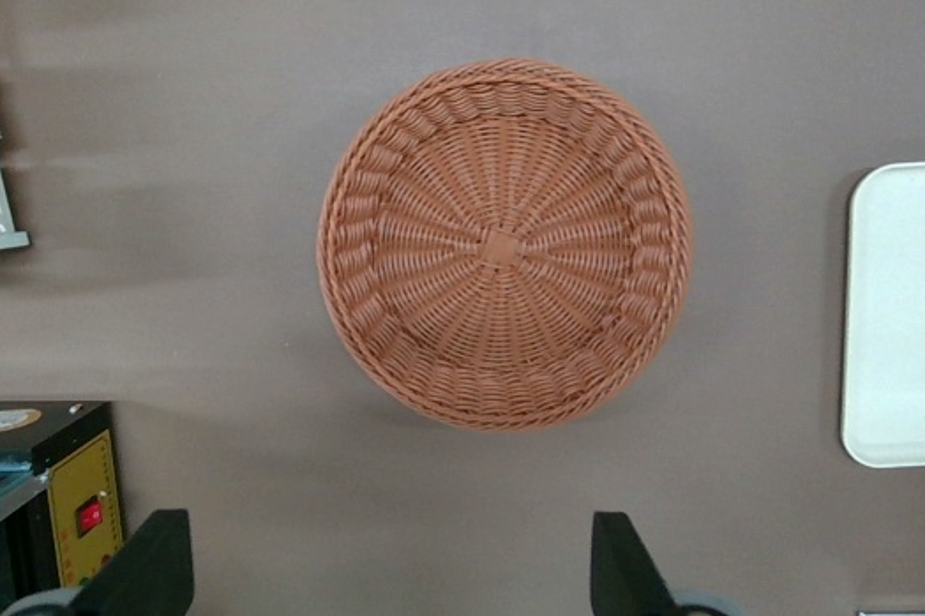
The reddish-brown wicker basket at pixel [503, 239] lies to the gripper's right.
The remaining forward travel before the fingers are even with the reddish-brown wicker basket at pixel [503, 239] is 42.6 centimetres.
